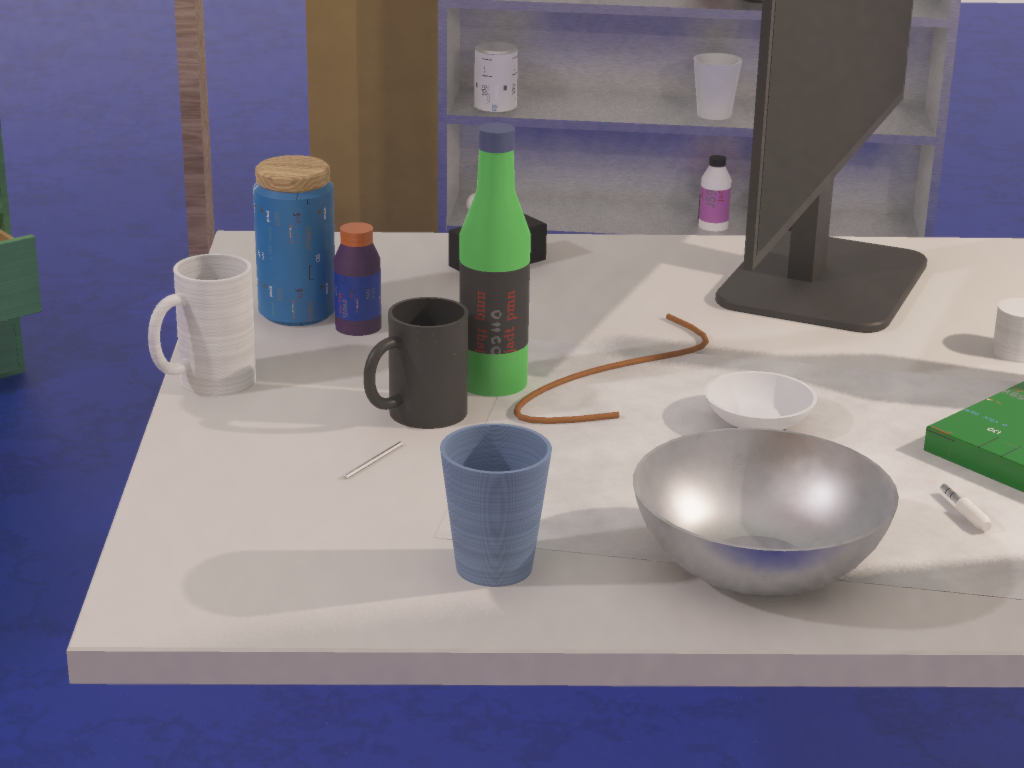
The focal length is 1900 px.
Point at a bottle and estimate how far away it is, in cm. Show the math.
Location: (357, 281)
Edges: (357, 222), (357, 335)
Size in the image = 335 - 222 = 113 px
Actual size: about 10.4 cm
Distance = focal length * actual size / size in the image = 1900 * 10.4 / 113 = 174.9 cm
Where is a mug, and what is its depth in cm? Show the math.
Location: (210, 325)
Edges: (197, 255), (203, 395)
Size in the image = sqrt((203 - 197)^2 + (395 - 255)^2) = 140 px
Actual size: about 12.1 cm
Distance = focal length * actual size / size in the image = 1900 * 12.1 / 140 = 164.2 cm
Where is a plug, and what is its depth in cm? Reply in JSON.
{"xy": [968, 509], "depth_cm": 144.3}
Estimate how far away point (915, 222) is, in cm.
342.5
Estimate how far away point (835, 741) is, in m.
2.342
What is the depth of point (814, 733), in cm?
235.6
